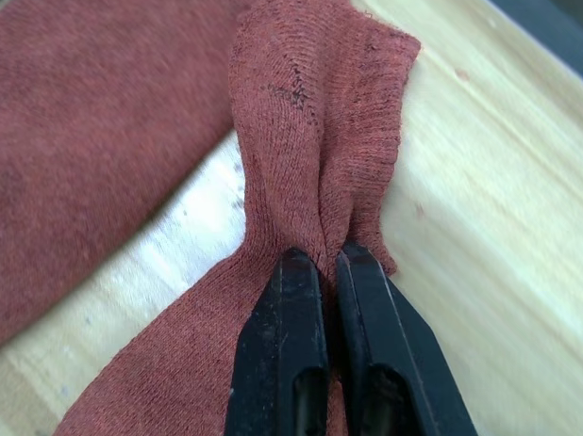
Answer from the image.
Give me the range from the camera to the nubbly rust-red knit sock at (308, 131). 0.097 m
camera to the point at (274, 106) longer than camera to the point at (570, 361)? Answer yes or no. no
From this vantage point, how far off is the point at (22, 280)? 0.104 m
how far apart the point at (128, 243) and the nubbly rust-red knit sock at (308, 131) 0.067 m
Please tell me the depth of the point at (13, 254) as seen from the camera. 0.103 m
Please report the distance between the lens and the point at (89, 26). 0.114 m
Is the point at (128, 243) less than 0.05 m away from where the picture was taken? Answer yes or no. no
